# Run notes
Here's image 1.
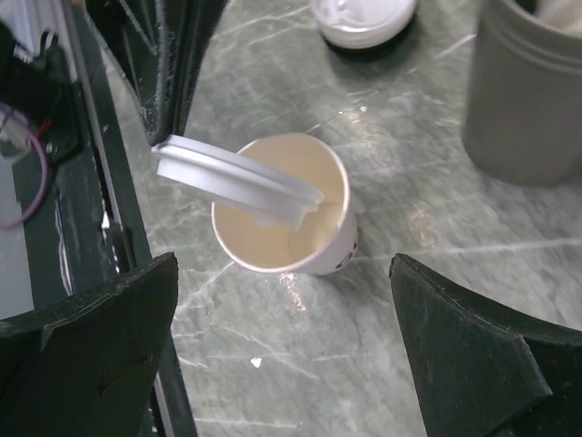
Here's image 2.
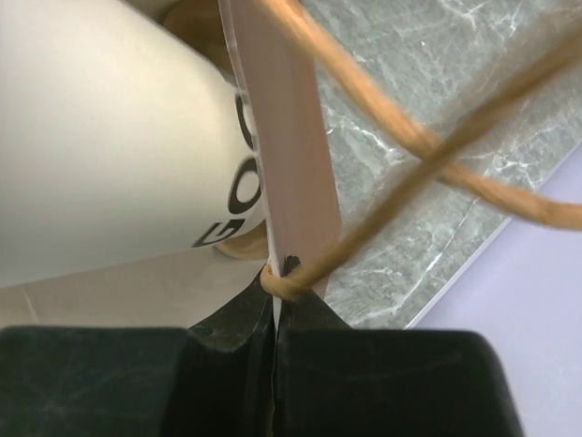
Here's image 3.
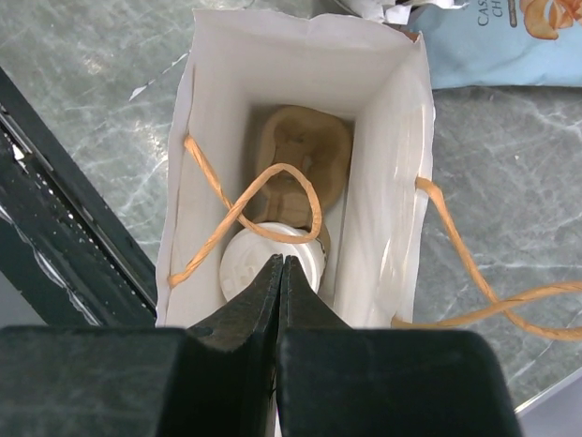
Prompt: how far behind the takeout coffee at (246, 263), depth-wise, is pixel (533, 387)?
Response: 0.141 m

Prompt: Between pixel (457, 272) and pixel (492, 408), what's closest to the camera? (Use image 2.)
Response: pixel (492, 408)

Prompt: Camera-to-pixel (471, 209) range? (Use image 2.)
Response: 0.480 m

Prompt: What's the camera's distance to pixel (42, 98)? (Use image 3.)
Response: 0.447 m

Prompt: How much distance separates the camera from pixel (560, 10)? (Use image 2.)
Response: 0.475 m

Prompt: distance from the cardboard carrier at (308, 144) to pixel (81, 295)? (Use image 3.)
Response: 0.340 m

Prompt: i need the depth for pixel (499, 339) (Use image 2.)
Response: 0.437 m

